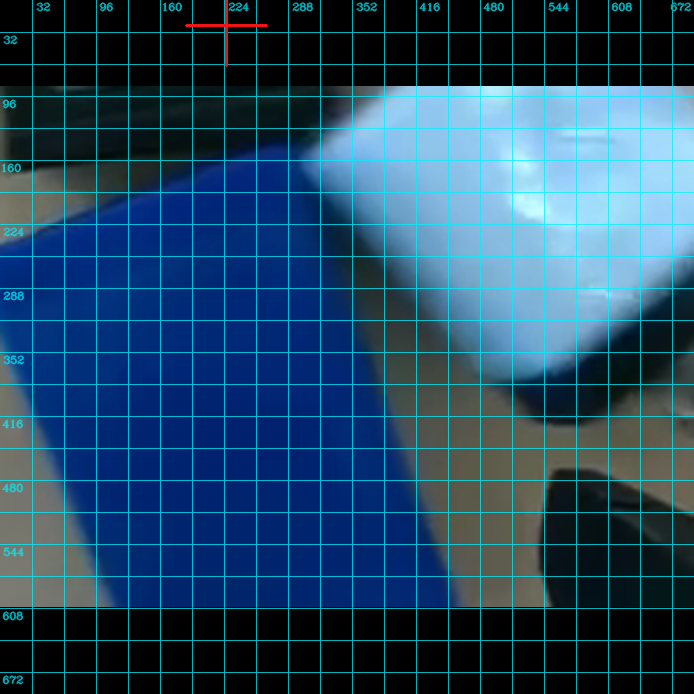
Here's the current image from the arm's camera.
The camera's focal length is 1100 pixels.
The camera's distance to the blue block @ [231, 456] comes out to 11.0 cm.
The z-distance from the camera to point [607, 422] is 13.3 cm.
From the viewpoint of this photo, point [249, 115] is 11.2 cm away.
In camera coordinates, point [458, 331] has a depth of 10.2 cm.
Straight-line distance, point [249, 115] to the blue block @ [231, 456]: 3.5 cm.
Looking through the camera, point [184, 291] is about 10.5 cm away.
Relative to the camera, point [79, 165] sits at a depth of 12.1 cm.
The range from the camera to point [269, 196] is 10.4 cm.
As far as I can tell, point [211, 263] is 10.5 cm from the camera.
